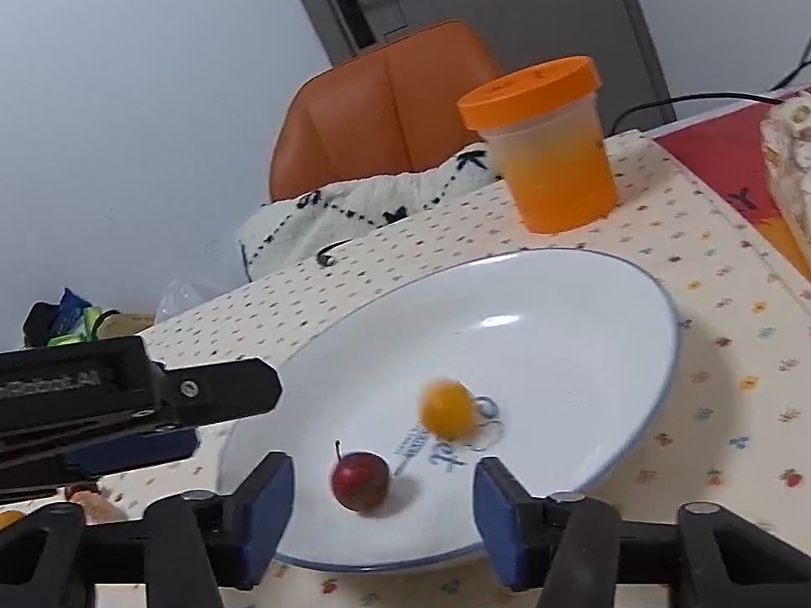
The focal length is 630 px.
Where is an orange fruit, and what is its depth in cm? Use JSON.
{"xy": [445, 406], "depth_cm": 26.3}
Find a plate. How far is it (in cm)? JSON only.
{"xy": [574, 301], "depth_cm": 29.0}
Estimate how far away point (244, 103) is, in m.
1.713
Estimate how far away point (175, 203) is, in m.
1.848
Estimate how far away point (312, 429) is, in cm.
31.1
